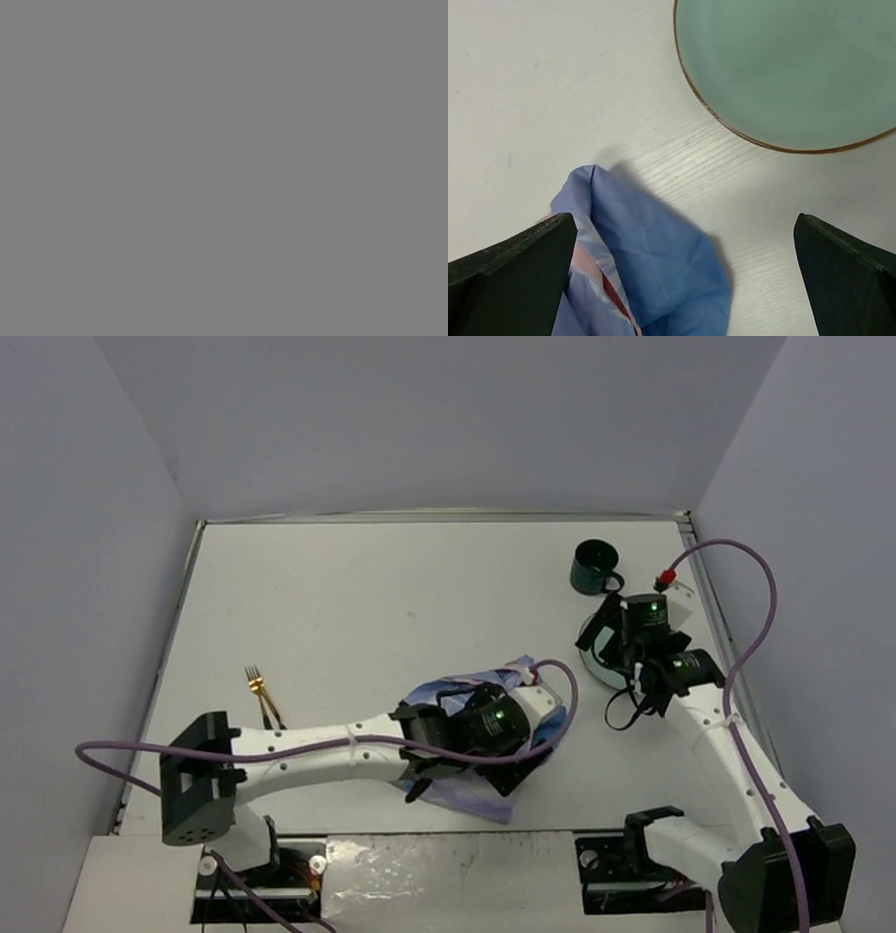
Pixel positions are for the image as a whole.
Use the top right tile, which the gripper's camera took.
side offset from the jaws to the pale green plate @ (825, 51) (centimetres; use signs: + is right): 10
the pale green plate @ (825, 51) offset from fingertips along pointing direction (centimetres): 15
